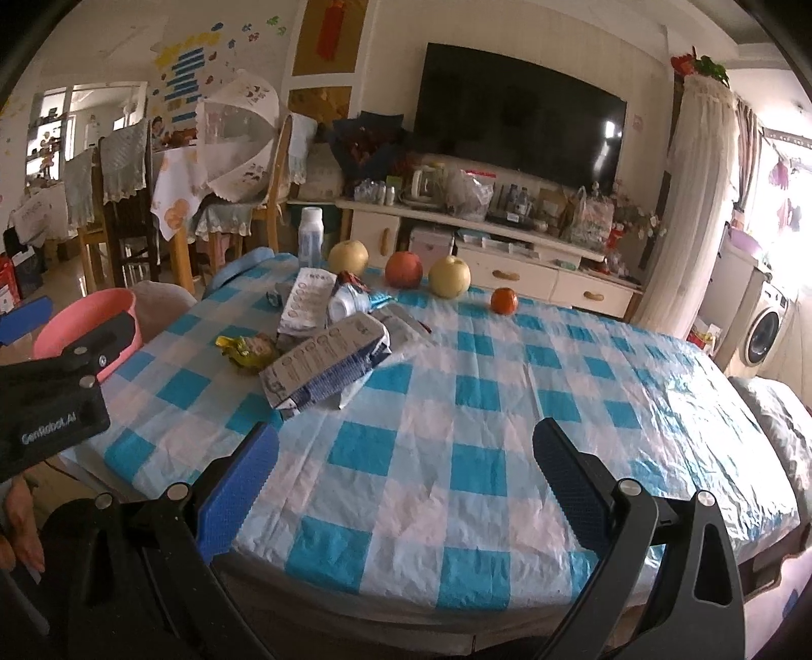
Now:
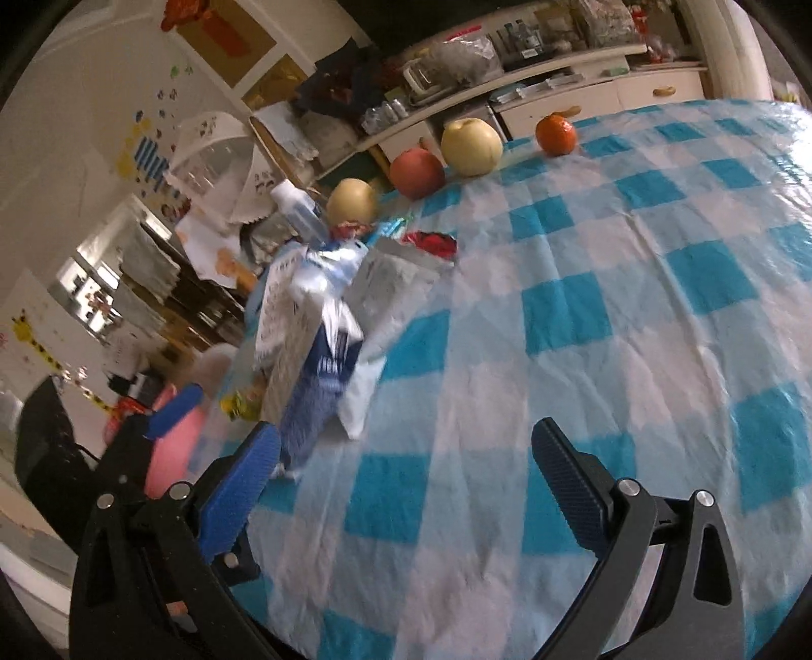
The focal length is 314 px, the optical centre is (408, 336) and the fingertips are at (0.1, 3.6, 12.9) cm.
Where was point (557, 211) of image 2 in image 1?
[486, 345]
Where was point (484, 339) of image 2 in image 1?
[432, 388]
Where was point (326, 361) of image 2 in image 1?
[368, 355]
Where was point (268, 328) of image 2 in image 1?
[295, 311]
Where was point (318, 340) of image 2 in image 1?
[374, 342]
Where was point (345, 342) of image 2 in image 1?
[382, 351]
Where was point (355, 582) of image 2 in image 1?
[336, 496]
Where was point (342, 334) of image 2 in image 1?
[383, 346]
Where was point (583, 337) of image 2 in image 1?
[485, 407]
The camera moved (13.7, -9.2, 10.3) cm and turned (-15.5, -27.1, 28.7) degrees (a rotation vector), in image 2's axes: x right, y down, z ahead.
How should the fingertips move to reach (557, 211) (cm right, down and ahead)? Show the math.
Same point in image 1: (486, 345)
Lens distortion: too large to triangulate
Estimated depth: about 24.0 cm
Right of the camera: about 13.2 cm
Down from the camera: about -11.1 cm
From the fingertips = (right, down, depth) - fingertips = (13.2, -11.1, 24.0) - (0.1, 3.6, 12.9) = (13.1, -14.7, 11.1) cm
Is that point where the fingertips would close? no
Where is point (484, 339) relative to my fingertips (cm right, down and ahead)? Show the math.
Same point in image 1: (432, 388)
Lens distortion: small
With the camera's turn undone = (432, 388) rotated by (15.5, 27.1, -28.7) degrees = (598, 243)
Parallax in x = 598 - 484 = 114 px
Pixels from centre = 598 - 408 = 190 px
Depth = (focal length * move right - pixels from centre * move ahead) / parallax = (314 * 13.7 - 190 * 10.3) / 114 = (4301.8 - 1957) / 114 = 2344.8 / 114 = 20.6 cm
Right of the camera = (x - centre x) * depth / focal length = (484 - 408) * 20.6 / 314 = 5.0 cm
Down from the camera = (y - centre y) * depth / focal length = (339 - 336) * 20.6 / 314 = 0.2 cm
From the fingertips = (right, down, depth) - fingertips = (5.0, 0.2, 20.6) - (0.1, 3.6, 12.9) = (4.9, -3.4, 7.7) cm
Is that point where the fingertips would close? no
